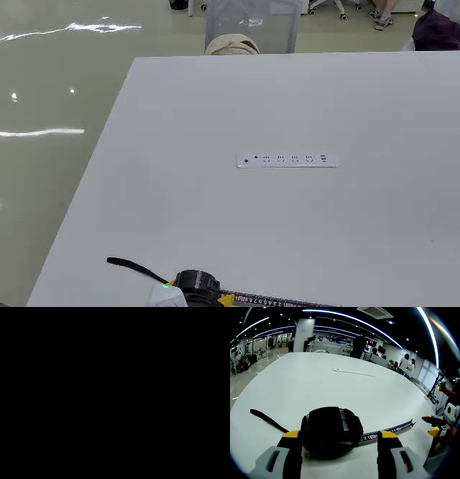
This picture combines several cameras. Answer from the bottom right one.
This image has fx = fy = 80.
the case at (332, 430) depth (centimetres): 7.1
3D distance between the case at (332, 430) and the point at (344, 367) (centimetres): 48.4
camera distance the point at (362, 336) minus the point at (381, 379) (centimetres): 184.7
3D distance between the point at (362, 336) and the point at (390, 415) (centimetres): 312.9
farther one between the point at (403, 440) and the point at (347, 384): point at (347, 384)
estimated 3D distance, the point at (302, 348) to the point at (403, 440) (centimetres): 543.1
